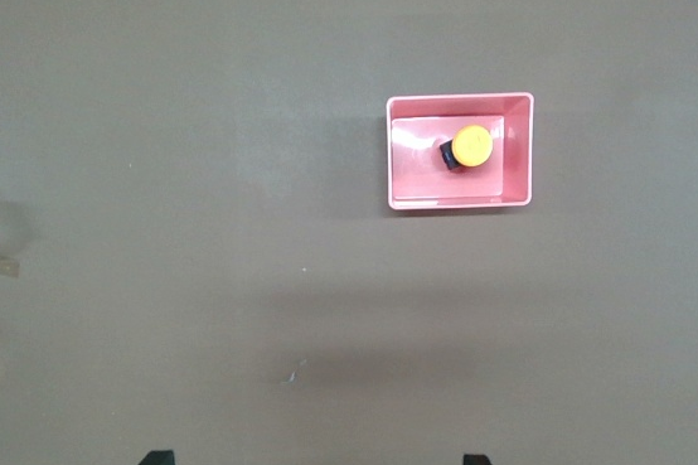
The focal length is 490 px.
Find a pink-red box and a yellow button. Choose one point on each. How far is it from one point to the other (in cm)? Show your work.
Pink-red box: at (517, 150), depth ≈ 51.3 cm
Yellow button: at (473, 146), depth ≈ 47.1 cm
Gap across the image ≈ 5.8 cm
Depth gap = 51.3 - 47.1 = 4.2 cm
Total distance = √(gap across the image² + depth gap²) = √(5.8² + 4.2²) = 7.2 cm
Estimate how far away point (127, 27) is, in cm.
52.7
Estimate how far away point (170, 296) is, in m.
0.580
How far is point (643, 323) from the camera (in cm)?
58.7
